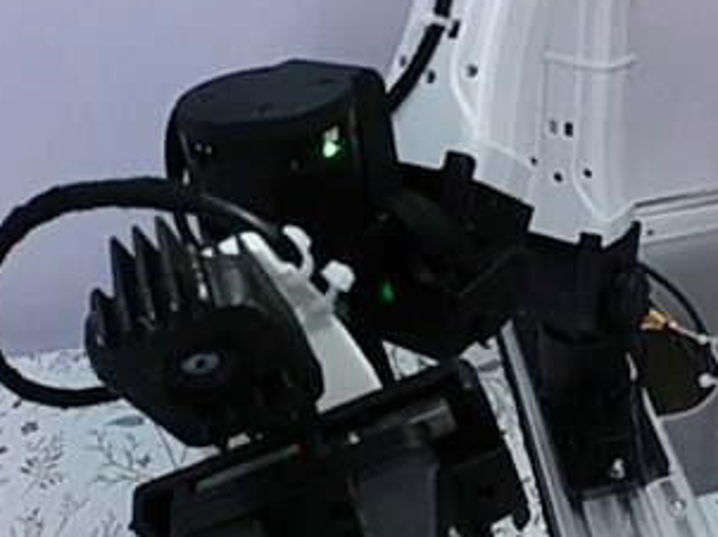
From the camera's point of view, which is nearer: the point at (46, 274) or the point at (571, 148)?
The point at (571, 148)
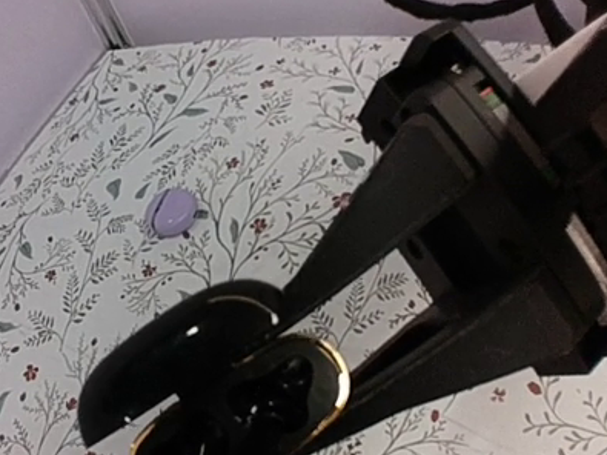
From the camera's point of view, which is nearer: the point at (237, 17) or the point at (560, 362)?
The point at (560, 362)
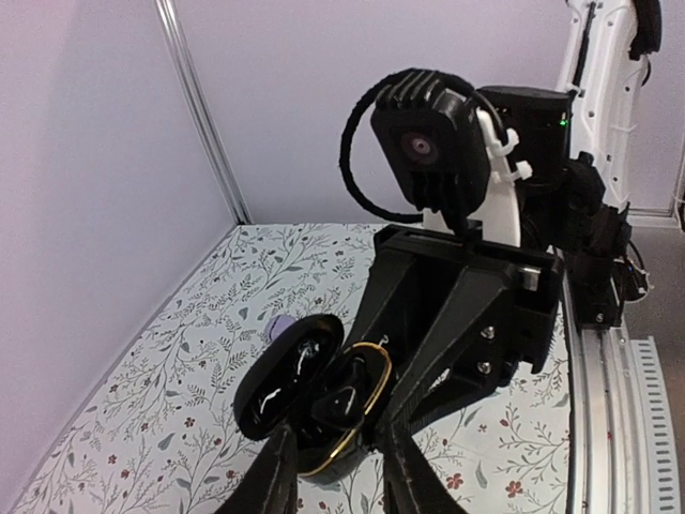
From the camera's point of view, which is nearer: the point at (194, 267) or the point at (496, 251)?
The point at (496, 251)
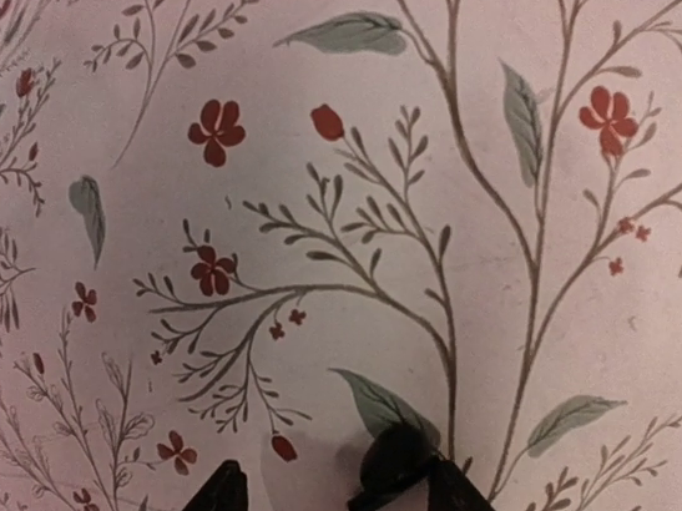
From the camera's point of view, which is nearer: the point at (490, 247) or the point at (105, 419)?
The point at (490, 247)
